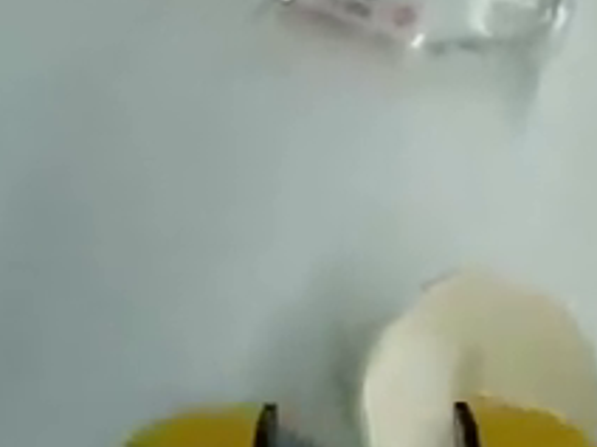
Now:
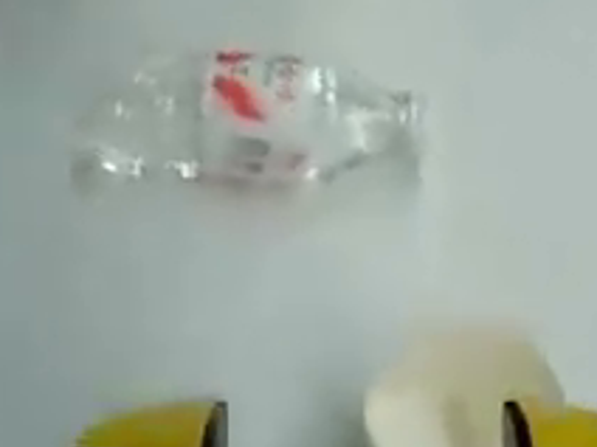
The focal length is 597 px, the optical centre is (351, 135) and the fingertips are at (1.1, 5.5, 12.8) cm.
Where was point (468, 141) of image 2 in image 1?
[592, 70]
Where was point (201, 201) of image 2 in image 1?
[284, 27]
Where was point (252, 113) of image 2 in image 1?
out of view
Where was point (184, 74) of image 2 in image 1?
out of view
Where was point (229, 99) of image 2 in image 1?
out of view
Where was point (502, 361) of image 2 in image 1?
[542, 335]
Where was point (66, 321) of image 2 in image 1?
[89, 122]
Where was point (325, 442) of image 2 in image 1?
[315, 358]
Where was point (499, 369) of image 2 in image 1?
[535, 343]
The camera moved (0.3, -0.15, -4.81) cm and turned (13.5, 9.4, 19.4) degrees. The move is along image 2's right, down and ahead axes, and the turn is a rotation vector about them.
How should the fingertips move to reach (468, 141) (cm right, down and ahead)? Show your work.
In image 1: (592, 70)
Lens distortion: too large to triangulate
Estimated depth ≈ 33.7 cm
Right of the camera = (x - centre x) × depth / focal length = (468 - 351) × 33.7 / 597 = 6.6 cm
Down from the camera = (y - centre y) × depth / focal length = (141 - 135) × 33.7 / 597 = 0.3 cm
Offset = (right, down, depth) - fingertips = (6.6, 0.3, 33.7) - (1.1, 5.5, 12.8) = (5.5, -5.2, 20.9) cm
Between the fingers? no
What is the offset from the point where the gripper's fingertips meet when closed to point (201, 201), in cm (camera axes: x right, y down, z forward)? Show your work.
In image 1: (284, 27)
Lens distortion: too large to triangulate
Estimated depth ≈ 28.9 cm
Right of the camera ≈ -7.5 cm
Down from the camera ≈ 3.3 cm
Offset = (right, down, depth) - fingertips = (-7.5, 3.3, 28.9) - (1.1, 5.5, 12.8) = (-8.6, -2.2, 16.1) cm
Between the fingers? no
